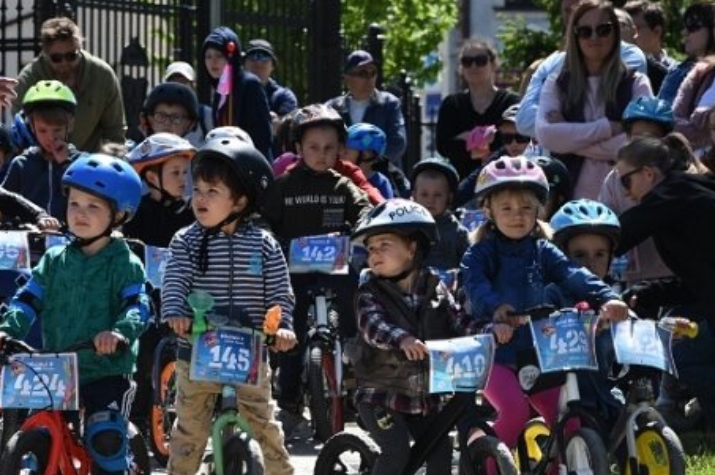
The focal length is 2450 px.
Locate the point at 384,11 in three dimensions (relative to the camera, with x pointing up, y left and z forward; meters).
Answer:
(4.65, -0.55, 50.45)

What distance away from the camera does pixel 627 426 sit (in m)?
9.28

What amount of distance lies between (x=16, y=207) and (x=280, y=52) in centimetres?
1039

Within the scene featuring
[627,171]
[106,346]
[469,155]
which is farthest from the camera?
[469,155]

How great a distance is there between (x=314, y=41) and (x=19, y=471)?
1292 centimetres

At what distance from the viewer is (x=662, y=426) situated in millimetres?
9149

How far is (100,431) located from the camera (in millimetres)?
9286

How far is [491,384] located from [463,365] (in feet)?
2.54

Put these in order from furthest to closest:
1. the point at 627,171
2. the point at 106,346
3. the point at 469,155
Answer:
the point at 469,155
the point at 627,171
the point at 106,346

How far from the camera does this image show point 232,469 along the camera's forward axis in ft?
30.2

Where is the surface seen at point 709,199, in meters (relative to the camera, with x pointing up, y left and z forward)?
(0.17, -1.63, 11.30)

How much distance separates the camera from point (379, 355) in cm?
938

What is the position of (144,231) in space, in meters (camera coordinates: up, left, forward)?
(0.03, 1.08, 12.34)

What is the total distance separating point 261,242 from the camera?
9695mm

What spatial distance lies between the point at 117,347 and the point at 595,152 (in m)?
4.25

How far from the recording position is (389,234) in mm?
9469

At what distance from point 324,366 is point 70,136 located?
230 centimetres

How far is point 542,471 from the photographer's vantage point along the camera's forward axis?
31.0ft

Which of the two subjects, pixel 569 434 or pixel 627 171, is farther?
pixel 627 171

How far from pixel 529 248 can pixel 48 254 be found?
190 centimetres

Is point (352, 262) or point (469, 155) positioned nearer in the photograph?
point (352, 262)

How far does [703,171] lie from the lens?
11.6 meters

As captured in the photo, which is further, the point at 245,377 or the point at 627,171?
the point at 627,171
